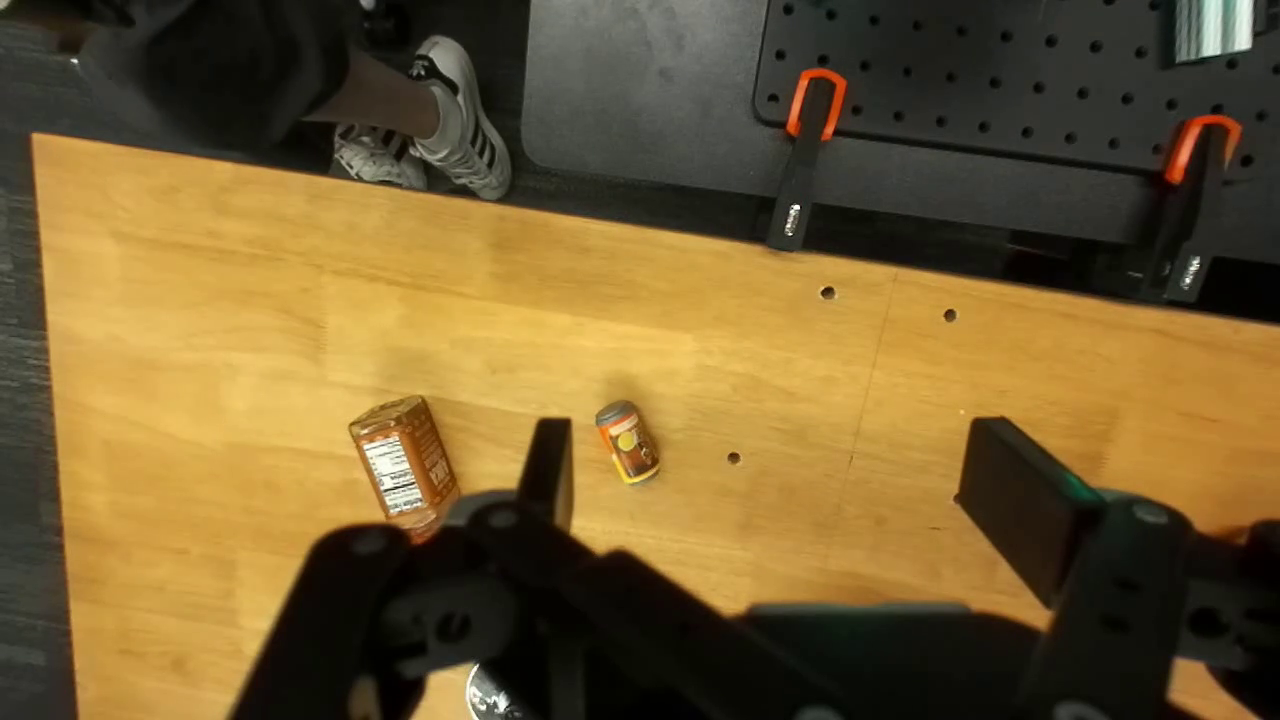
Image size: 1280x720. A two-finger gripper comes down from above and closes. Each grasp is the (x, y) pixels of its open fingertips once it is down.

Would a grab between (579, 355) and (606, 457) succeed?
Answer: No

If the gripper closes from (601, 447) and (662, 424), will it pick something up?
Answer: Yes

